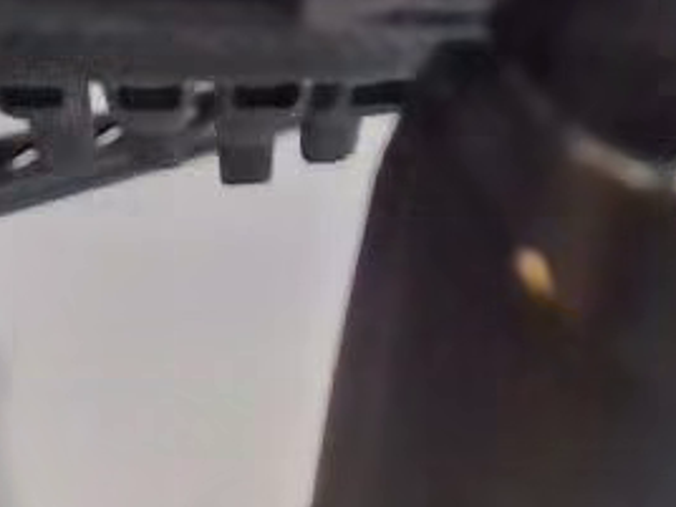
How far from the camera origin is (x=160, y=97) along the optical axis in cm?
8.6

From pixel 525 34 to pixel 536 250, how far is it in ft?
0.051

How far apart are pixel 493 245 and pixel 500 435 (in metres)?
0.013

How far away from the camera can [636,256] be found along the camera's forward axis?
0.161ft

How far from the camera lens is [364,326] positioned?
0.217ft

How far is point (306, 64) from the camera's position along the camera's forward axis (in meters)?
0.066

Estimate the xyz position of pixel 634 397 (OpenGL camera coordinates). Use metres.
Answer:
(0.018, -0.009, -0.051)

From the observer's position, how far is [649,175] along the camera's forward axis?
4.9 centimetres

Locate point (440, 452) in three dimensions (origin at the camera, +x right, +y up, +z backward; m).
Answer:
(0.007, -0.015, -0.059)

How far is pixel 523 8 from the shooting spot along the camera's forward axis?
5.6 centimetres

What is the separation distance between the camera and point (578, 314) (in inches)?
2.02

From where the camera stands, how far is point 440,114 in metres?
0.059

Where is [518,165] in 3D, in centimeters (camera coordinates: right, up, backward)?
(1.2, 0.6, -5.4)

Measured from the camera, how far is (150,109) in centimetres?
9.1
